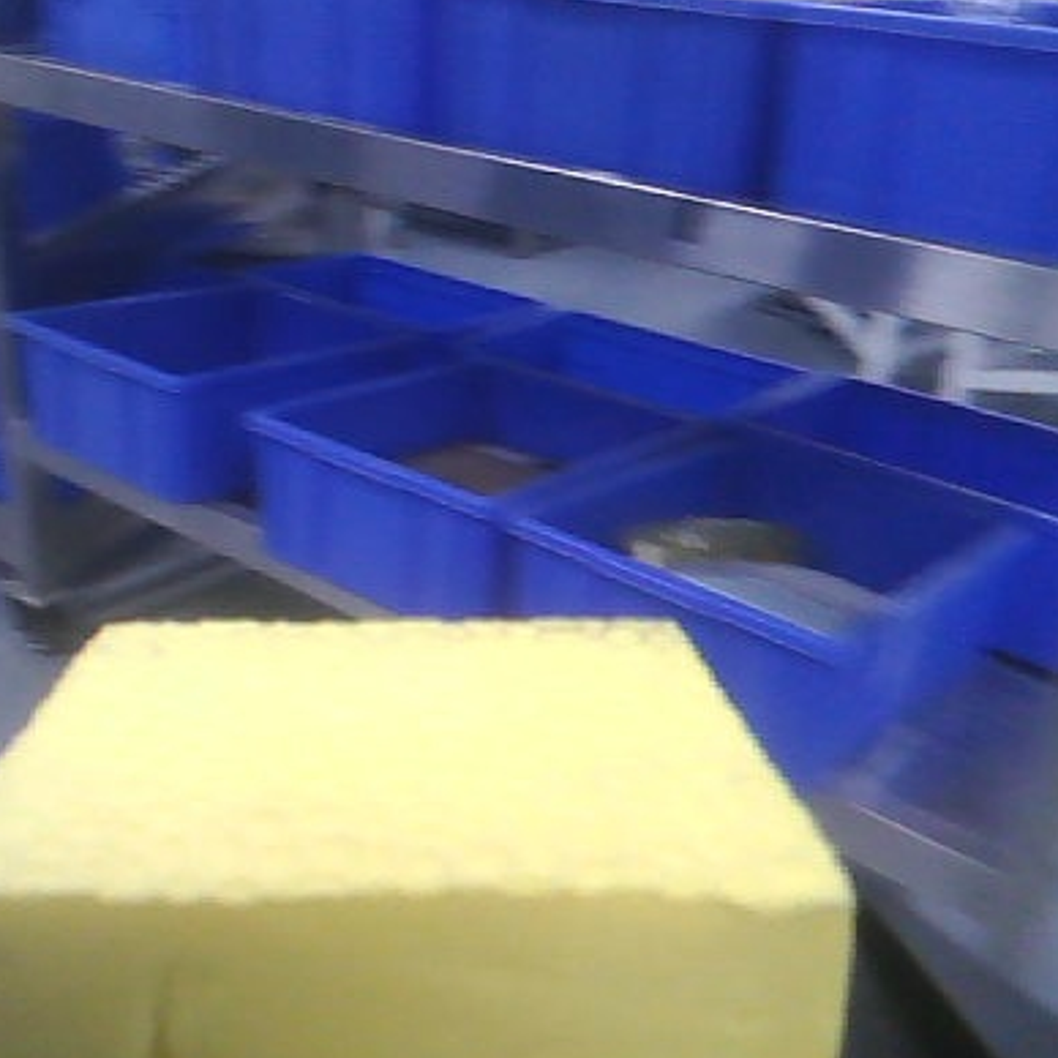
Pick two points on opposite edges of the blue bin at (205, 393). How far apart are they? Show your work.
True size ≈ 50.1 cm
Opposite edges: (34, 415), (400, 370)
Size in the image = √((400 − 34)² + (415 − 370)²) = 369 px
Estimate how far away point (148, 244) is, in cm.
217.0
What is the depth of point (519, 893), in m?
0.07
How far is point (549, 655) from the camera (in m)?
0.10
